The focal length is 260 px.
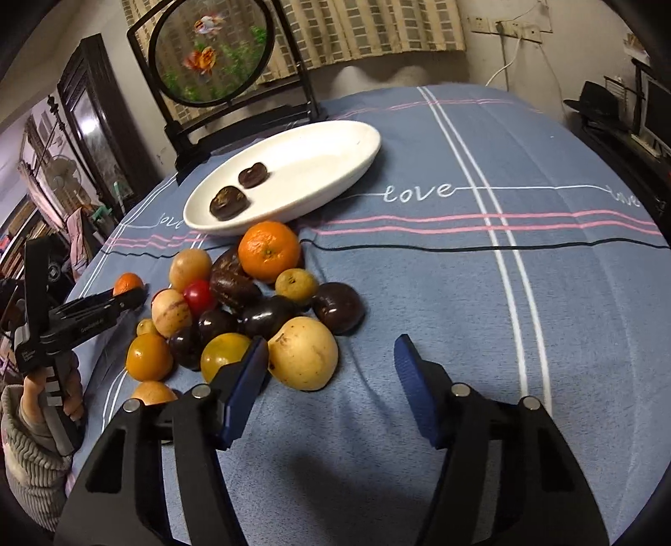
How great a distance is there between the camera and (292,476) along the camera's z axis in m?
0.098

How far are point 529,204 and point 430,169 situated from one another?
10.5cm

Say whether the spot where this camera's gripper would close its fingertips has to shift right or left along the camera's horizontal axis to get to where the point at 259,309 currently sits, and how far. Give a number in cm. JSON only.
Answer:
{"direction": "left", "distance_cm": 4.5}

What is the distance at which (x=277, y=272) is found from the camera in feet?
0.585

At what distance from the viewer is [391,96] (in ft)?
1.436

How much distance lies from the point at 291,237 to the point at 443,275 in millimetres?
108

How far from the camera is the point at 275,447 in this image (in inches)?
4.37

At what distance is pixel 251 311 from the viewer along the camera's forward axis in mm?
150

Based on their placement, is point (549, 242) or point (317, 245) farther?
point (317, 245)

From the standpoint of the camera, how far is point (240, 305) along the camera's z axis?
159 millimetres

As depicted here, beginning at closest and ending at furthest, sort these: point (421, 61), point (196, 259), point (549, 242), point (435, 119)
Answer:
point (549, 242) → point (196, 259) → point (435, 119) → point (421, 61)

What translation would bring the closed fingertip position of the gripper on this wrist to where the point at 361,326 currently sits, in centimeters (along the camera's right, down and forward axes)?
(1.5, -0.6, 1.8)

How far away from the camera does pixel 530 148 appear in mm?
209

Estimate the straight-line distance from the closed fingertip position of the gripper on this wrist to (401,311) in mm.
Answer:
45

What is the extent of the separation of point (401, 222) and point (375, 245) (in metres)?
0.031

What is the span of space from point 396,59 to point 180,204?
97.9 cm

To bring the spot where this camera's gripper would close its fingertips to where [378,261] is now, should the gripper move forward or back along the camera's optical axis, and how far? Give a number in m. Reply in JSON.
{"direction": "forward", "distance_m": 0.047}

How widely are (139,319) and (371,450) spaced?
26.2cm

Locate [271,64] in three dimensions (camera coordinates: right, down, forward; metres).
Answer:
(-0.235, -0.801, 0.721)

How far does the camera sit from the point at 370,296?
6.29 inches

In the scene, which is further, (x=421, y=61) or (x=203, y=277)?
(x=421, y=61)

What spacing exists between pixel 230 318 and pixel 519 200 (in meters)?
0.242

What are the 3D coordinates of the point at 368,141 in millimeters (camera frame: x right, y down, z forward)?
(43, -157, 276)

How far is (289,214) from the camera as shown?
0.210 metres

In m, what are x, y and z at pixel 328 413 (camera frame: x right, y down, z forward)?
(-0.002, 0.071, 0.119)

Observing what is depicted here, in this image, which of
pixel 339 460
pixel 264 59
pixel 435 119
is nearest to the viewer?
pixel 339 460
